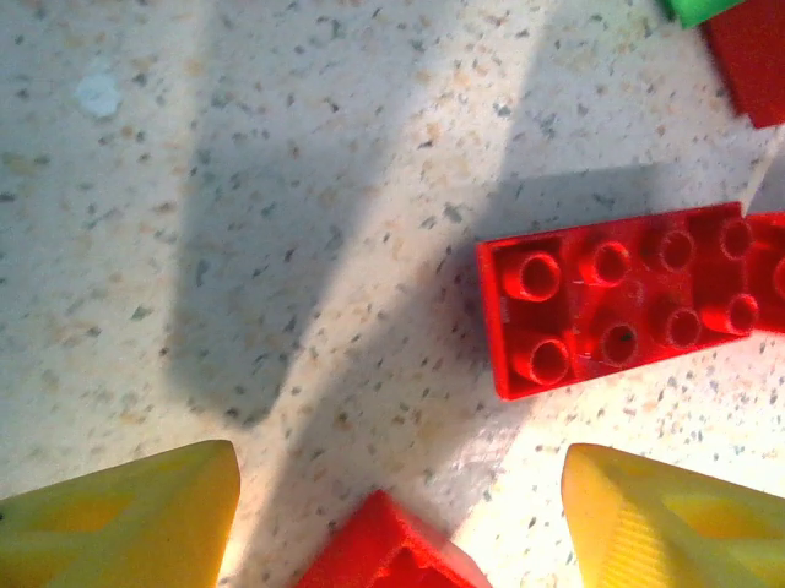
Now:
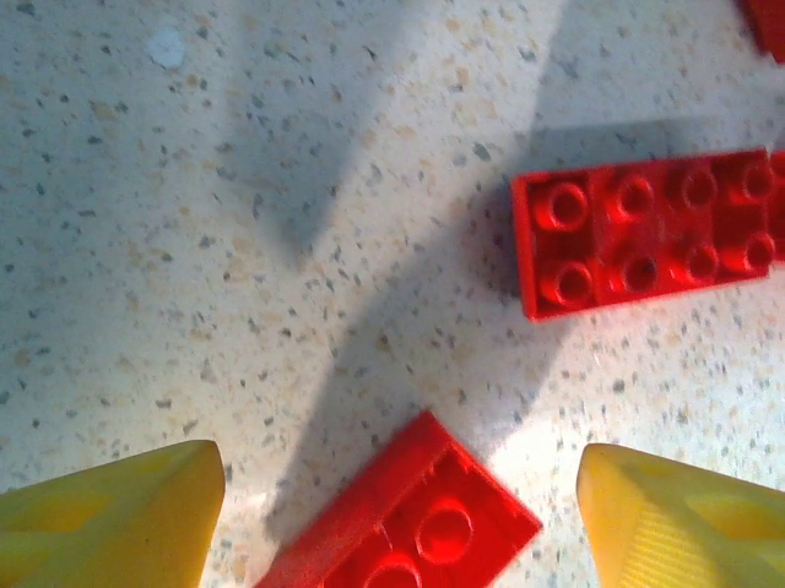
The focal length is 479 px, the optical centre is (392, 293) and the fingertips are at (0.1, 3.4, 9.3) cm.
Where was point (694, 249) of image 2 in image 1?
[675, 313]
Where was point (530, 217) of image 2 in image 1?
[499, 288]
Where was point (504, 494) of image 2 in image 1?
[467, 586]
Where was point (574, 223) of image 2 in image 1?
[546, 294]
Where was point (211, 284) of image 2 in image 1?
[146, 361]
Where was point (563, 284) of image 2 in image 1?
[537, 361]
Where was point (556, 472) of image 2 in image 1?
[527, 553]
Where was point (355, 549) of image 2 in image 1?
out of view
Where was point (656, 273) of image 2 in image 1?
[636, 341]
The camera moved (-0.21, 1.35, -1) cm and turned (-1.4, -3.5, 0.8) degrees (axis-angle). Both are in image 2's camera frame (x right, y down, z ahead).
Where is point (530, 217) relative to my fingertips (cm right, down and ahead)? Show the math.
Match in image 1: (499, 288)
Lens distortion: small
Without the rotation = (499, 288) rotated by (1.4, 3.5, -0.8) degrees = (530, 274)
Parallax in y = 274 − 217 = 57 px
Pixels from centre = 274 − 293 = -19 px
Depth = (focal length × move down − pixels from centre × move ahead) ÷ parallax = (479 × 1.35 − (-19) × (-1)) ÷ 57 = (646.65 − 19) ÷ 57 = 627.65 ÷ 57 = 11.0 cm
Right of the camera = (x − centre x) × depth ÷ focal length = (530 − 392) × 11.0 ÷ 479 = 3.2 cm
Down from the camera = (y − centre y) × depth ÷ focal length = (217 − 293) × 11.0 ÷ 479 = -1.7 cm
Offset = (right, down, depth) − fingertips = (3.2, -1.7, 11.0) − (0.1, 3.4, 9.3) = (3.1, -5.1, 1.7) cm
Would closing now pinch that exact spot? no
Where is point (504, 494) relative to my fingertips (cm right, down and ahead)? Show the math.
Match in image 1: (467, 586)
Lens distortion: small
Without the rotation = (467, 586) rotated by (1.4, 3.5, -0.8) degrees = (500, 572)
Parallax in y = 572 − 494 = 78 px
Pixels from centre = 572 − 293 = 279 px
Depth = (focal length × move down − pixels from centre × move ahead) ÷ parallax = (479 × 1.35 − 279 × (-1)) ÷ 78 = (646.65 − (-279)) ÷ 78 = 925.65 ÷ 78 = 11.9 cm
Right of the camera = (x − centre x) × depth ÷ focal length = (504 − 392) × 11.9 ÷ 479 = 2.8 cm
Down from the camera = (y − centre y) × depth ÷ focal length = (494 − 293) × 11.9 ÷ 479 = 5.0 cm
Offset = (right, down, depth) − fingertips = (2.8, 5.0, 11.9) − (0.1, 3.4, 9.3) = (2.7, 1.6, 2.6) cm
Would closing now pinch that exact spot? no
